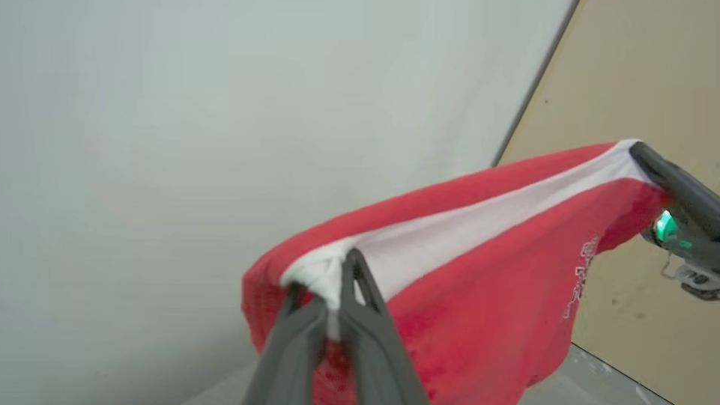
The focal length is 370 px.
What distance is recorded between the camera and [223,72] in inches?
13.44

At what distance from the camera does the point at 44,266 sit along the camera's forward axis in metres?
0.307

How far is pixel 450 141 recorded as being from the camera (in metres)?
0.722

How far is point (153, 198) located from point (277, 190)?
153mm

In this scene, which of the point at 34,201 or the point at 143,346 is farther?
the point at 143,346

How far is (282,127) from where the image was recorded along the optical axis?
42.5 centimetres

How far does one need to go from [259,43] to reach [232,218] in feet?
0.667

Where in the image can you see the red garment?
(482, 317)

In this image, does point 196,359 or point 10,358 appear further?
point 196,359

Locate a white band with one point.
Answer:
[482,221]

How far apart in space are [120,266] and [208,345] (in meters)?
0.218

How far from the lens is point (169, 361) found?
0.483 meters

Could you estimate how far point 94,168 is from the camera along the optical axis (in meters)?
0.299

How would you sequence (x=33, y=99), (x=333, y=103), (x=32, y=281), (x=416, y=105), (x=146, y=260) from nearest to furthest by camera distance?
(x=33, y=99), (x=32, y=281), (x=146, y=260), (x=333, y=103), (x=416, y=105)

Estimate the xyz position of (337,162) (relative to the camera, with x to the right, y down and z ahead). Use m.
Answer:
(-0.034, -0.056, 0.524)

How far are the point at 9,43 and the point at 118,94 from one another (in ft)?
0.257

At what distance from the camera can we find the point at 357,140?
53.0cm

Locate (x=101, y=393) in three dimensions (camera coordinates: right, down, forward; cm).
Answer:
(-32.5, 24.2, 42.6)

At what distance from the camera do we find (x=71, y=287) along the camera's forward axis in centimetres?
33.4
